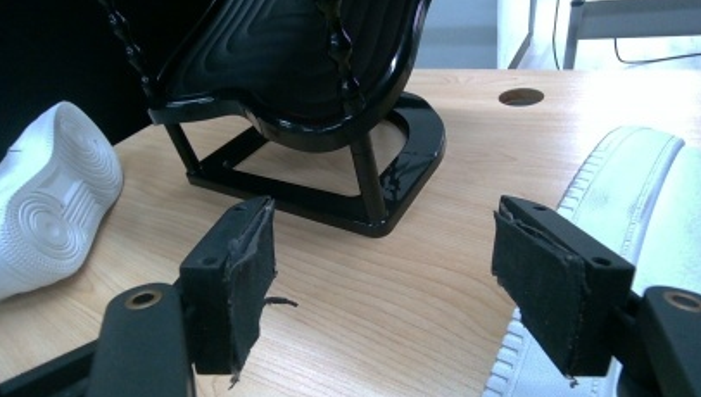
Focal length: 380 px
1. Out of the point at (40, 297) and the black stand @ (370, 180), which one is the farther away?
point at (40, 297)
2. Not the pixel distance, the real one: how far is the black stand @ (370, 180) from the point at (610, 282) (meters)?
0.213
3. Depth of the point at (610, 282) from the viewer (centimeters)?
6.8
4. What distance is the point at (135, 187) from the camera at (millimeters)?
461
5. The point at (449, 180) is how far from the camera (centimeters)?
34.2
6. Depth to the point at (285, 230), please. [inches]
13.2
